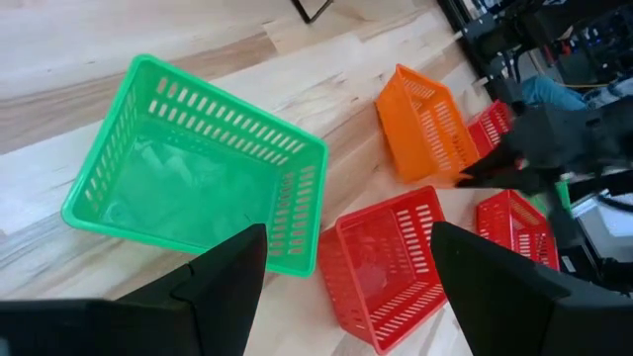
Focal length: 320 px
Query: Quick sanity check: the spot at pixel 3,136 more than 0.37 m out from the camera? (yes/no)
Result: no
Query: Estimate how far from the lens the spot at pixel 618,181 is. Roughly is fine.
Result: The spot at pixel 618,181 sits about 64 cm away.
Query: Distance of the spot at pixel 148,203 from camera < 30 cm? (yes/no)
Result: yes
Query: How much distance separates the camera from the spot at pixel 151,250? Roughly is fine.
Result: About 22 cm.
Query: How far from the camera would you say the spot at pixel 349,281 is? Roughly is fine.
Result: I'd say 27 cm.
